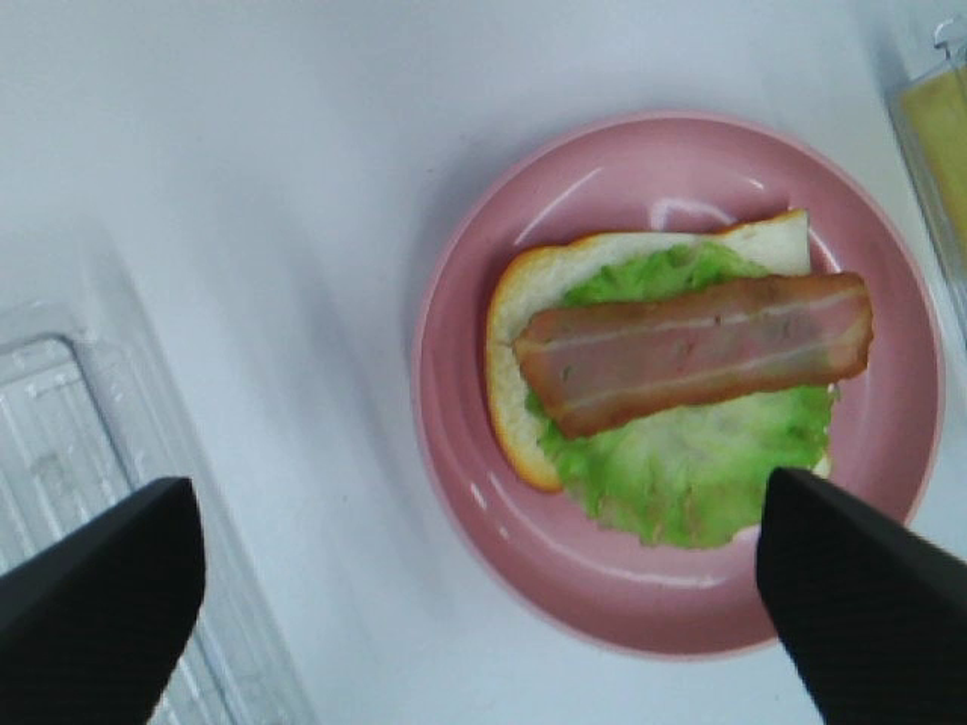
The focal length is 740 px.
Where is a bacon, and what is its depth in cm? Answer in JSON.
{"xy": [606, 366], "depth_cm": 27.1}
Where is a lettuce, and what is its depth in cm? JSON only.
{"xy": [676, 476], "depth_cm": 28.0}
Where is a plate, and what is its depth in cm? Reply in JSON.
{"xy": [676, 172], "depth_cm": 30.1}
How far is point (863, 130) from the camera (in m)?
0.32
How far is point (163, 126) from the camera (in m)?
0.28
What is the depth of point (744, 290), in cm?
27.8
